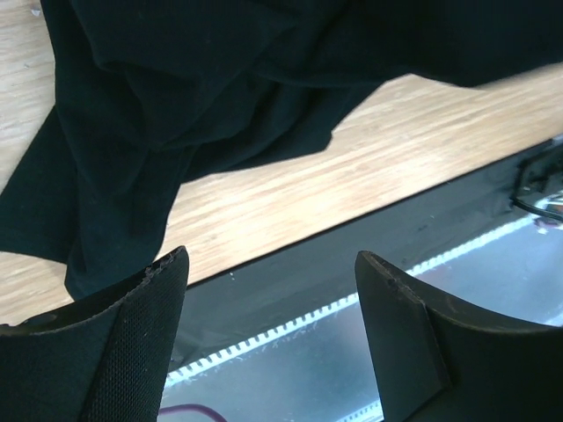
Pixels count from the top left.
How far is the black cloth seen at (179, 91) in front of your fingers, counting only the direction they point? Use millimeters. Number only.
Answer:
41
Is the black cloth seen at (179, 91) right of the gripper or left of it?
Answer:
left
